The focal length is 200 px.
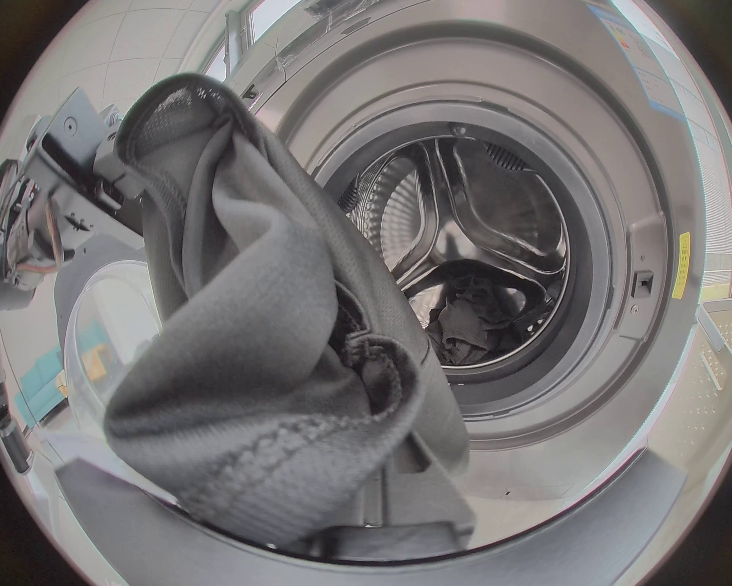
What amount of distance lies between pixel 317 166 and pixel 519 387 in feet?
0.992

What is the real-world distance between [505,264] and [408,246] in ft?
0.717

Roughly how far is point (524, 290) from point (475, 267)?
0.124 metres

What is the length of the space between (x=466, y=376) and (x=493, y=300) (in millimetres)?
158

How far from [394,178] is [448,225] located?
0.177m

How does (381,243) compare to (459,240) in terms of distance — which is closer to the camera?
(459,240)

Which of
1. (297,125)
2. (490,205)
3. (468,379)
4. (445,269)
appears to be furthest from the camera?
(445,269)

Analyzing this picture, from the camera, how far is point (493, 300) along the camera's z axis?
0.322 m

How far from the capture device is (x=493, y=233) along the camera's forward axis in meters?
0.349

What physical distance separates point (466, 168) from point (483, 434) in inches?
17.85

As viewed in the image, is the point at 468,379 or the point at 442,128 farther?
the point at 468,379

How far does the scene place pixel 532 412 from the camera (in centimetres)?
15.0

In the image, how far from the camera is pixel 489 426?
182 mm

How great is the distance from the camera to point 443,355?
0.295 meters

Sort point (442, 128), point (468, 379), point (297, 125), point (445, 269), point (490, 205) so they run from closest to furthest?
point (442, 128), point (297, 125), point (468, 379), point (490, 205), point (445, 269)

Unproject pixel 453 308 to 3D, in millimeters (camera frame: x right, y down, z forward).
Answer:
(150, 28, 326)

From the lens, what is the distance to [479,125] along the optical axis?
0.095 m

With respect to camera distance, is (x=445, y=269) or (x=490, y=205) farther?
(x=445, y=269)

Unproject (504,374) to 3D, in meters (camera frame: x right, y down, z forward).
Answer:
(0.170, 0.101, 0.204)

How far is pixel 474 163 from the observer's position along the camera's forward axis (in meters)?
0.323

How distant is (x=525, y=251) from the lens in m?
0.336

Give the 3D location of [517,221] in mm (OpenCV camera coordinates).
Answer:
(303, -143, 325)

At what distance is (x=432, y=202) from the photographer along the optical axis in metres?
0.380
